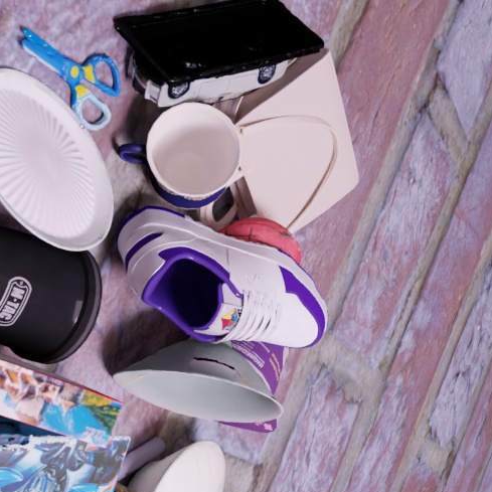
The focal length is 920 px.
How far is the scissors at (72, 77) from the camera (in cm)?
78.4
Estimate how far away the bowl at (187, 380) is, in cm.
93.0
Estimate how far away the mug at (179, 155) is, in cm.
87.5
